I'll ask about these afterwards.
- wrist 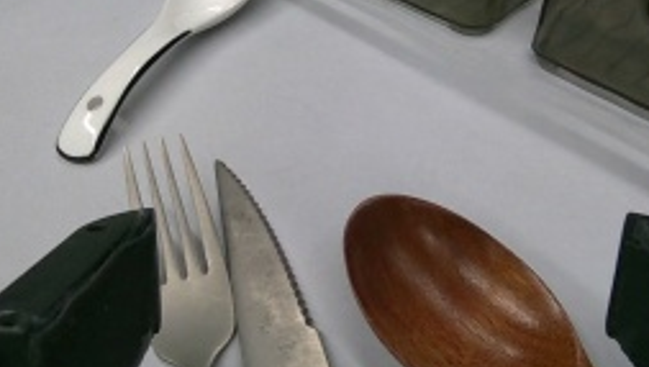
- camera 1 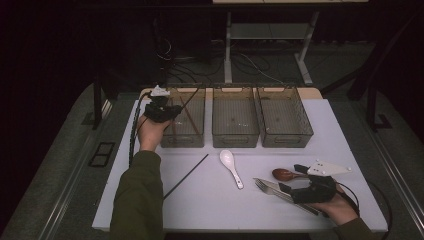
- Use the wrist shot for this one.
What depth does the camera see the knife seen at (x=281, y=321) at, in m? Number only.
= 0.145
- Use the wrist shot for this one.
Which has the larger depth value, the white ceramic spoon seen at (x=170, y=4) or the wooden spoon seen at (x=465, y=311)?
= white ceramic spoon
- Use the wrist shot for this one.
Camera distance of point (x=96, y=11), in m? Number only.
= 0.257
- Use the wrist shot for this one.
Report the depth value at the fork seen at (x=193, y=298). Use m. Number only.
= 0.151
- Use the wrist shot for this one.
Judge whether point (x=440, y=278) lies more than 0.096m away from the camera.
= Yes.
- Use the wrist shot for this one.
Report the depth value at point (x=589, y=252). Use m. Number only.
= 0.155
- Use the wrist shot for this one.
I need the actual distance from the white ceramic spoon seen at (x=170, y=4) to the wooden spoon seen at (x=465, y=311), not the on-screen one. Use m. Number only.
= 0.178
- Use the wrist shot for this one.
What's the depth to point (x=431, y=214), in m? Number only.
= 0.147
